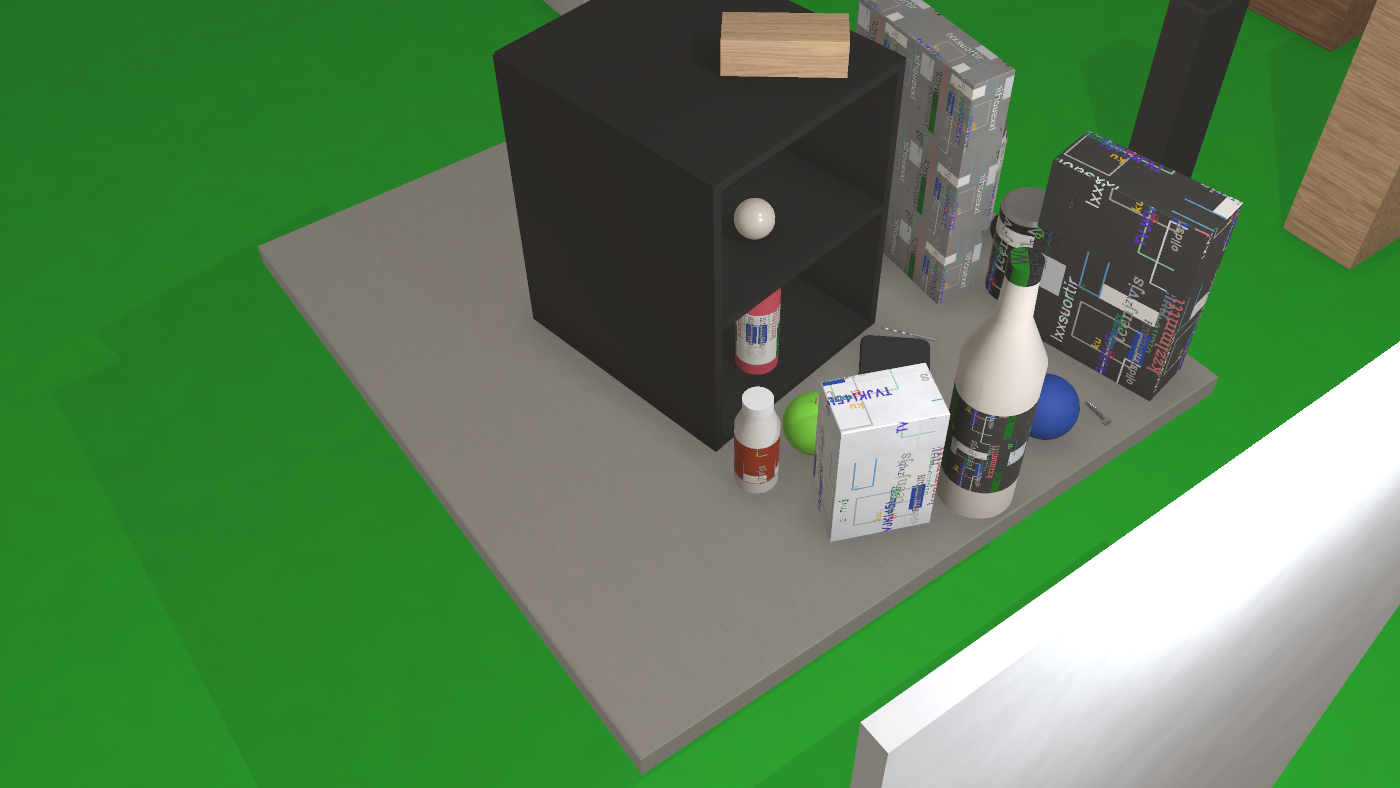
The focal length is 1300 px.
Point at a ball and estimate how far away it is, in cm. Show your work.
Location: (1055, 409)
Opposite edges: (1050, 439), (1065, 380)
Apparent span = √((1065 - 1050)² + (439 - 380)²) = 61 px
Actual span ≈ 6.0 cm
Distance = focal length · actual span / apparent span = 1300 · 6.0 / 61 = 127.9 cm
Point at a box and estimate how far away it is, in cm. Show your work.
Location: (878, 450)
Opposite edges: (814, 463), (944, 440)
Apparent span = √((944 - 814)² + (463 - 440)²) = 132 px
Actual span ≈ 12.5 cm
Distance = focal length · actual span / apparent span = 1300 · 12.5 / 132 = 123.1 cm
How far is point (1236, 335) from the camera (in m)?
2.378
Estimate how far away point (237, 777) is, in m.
1.827
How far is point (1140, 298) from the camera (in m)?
1.281
